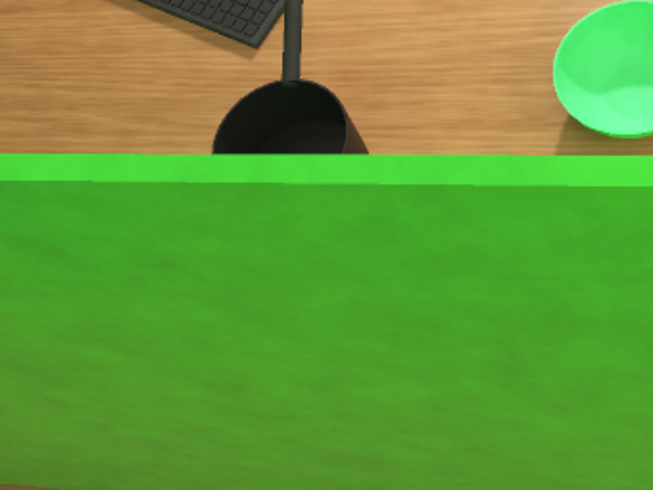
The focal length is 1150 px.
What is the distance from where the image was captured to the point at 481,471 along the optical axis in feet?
4.65

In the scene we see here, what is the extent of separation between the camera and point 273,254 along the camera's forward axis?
2.754ft

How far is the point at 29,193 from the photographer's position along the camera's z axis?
0.81 m

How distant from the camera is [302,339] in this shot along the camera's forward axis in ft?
3.35
